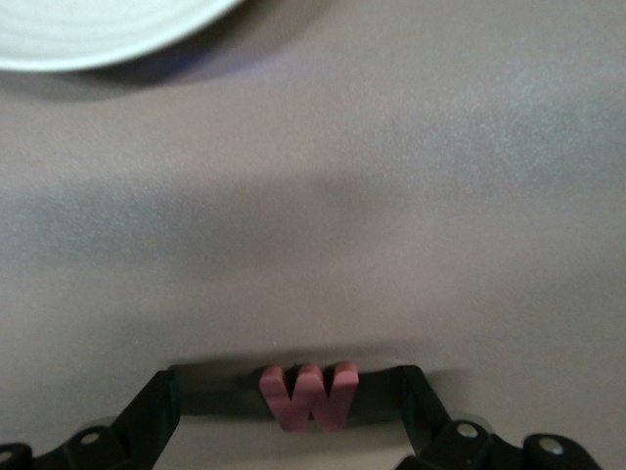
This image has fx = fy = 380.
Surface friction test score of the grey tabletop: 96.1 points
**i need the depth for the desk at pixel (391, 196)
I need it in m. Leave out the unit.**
0.134

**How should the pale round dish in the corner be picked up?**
Gently, by its rim, keeping it level.

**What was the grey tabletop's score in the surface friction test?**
The grey tabletop scored 96.1 points in the surface friction test.

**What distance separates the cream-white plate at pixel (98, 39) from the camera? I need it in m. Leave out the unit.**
0.117

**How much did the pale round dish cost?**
Can't tell from the photo.

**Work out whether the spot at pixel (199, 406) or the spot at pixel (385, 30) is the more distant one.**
spot at pixel (199, 406)

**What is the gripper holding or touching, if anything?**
The gripper seems to be holding a pinkish-red letter W between its black fingers.

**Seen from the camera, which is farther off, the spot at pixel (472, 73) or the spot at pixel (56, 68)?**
spot at pixel (472, 73)

